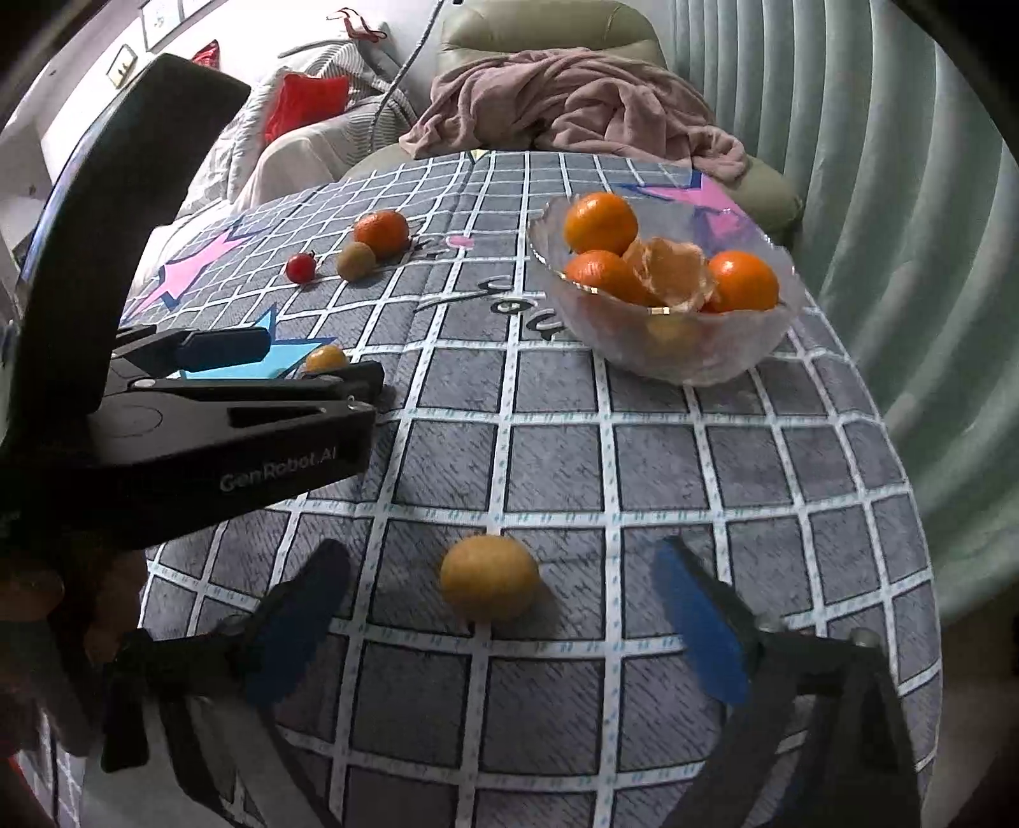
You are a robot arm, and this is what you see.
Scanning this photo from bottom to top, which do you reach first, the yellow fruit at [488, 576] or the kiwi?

The yellow fruit

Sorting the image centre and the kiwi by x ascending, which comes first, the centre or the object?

The object

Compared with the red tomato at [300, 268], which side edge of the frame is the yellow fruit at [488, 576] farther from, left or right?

Left

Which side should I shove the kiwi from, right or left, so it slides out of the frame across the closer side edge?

Right

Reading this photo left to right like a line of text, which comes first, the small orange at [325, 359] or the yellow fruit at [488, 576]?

The small orange

